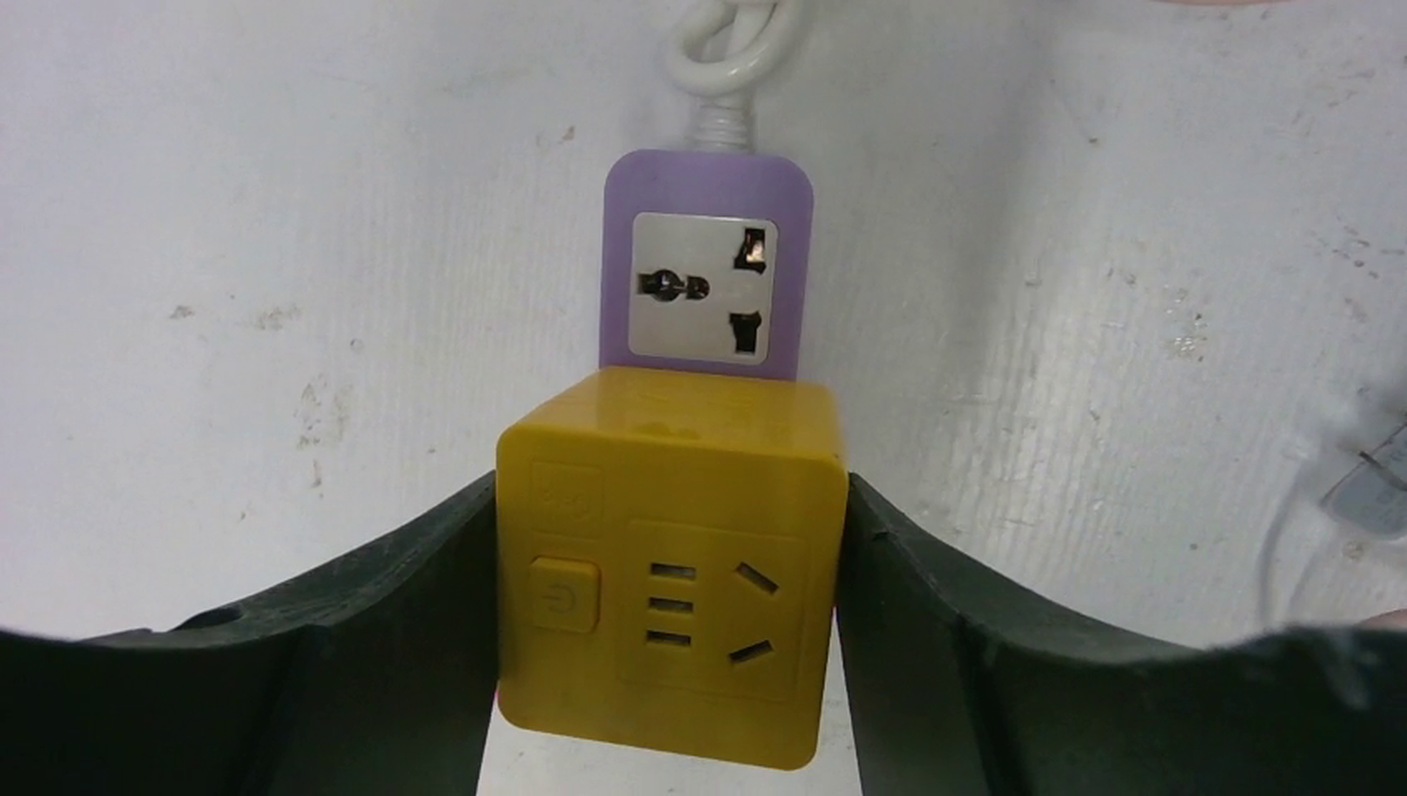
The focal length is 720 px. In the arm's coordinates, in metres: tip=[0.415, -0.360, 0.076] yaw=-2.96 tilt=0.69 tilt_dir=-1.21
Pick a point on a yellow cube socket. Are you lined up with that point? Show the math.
Yellow cube socket: at (664, 630)
Spot straight below the gripper: (674, 488)
Gap right in the picture: about 0.004 m
Gap up in the picture: about -0.015 m
Picture right, in the arm's axes = (cos(yaw), sin(yaw)) = (cos(-2.96), sin(-2.96)) = (-0.984, -0.181)
Picture up, in the arm's axes = (-sin(yaw), cos(yaw)) = (0.181, -0.984)
Move = gap right * picture right + gap up * picture up = 0.004 * (-0.984, -0.181) + (-0.015) * (0.181, -0.984) = (-0.007, 0.014) m
New position = tip + move = (0.415, -0.360) + (-0.007, 0.014) = (0.408, -0.346) m
Length of the move = sqrt((-0.007)^2 + 0.014^2) = 0.016 m
Lined up (within 0.02 m)? 0.016 < 0.02, so yes
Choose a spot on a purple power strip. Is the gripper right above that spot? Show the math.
Purple power strip: at (704, 184)
Spot straight below the gripper: (674, 488)
Gap right in the picture: about 0.001 m
Gap up in the picture: about 0.063 m
Picture right, in the arm's axes = (cos(yaw), sin(yaw)) = (cos(-2.96), sin(-2.96)) = (-0.984, -0.181)
Picture up, in the arm's axes = (-sin(yaw), cos(yaw)) = (0.181, -0.984)
Move = gap right * picture right + gap up * picture up = 0.001 * (-0.984, -0.181) + 0.063 * (0.181, -0.984) = (0.010, -0.062) m
New position = tip + move = (0.415, -0.360) + (0.010, -0.062) = (0.425, -0.422) m
Length of the move = sqrt(0.010^2 + (-0.062)^2) = 0.063 m
Lined up (within 0.02 m)? 0.063 >= 0.02, so no
